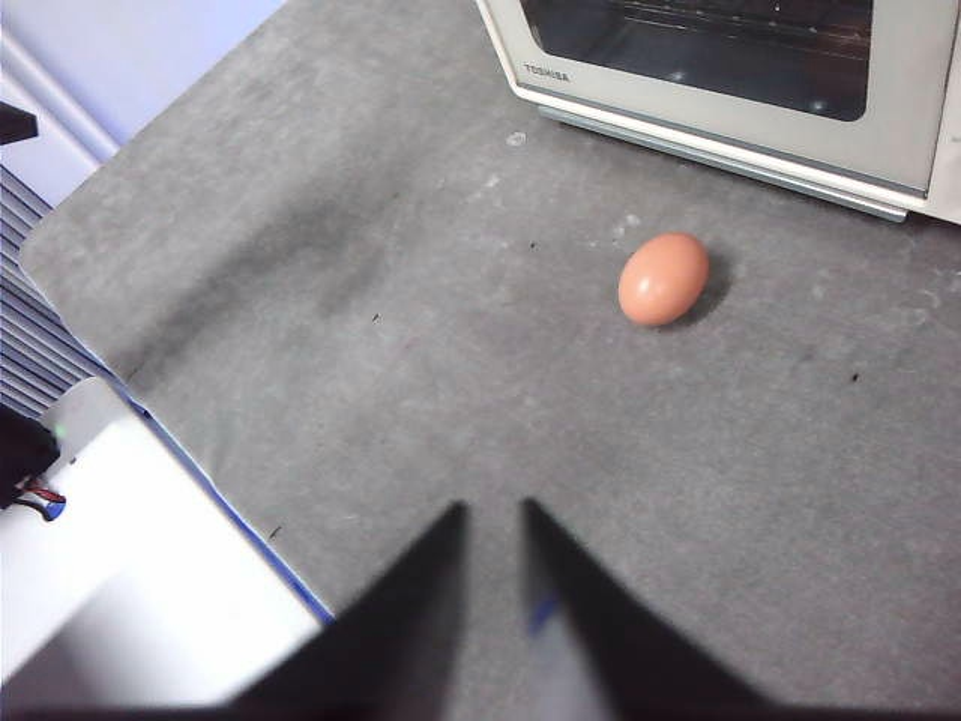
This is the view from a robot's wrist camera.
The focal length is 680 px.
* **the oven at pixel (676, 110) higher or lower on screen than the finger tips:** higher
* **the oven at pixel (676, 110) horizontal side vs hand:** right
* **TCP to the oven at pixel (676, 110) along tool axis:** 33.1 cm
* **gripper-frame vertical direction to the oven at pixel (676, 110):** up
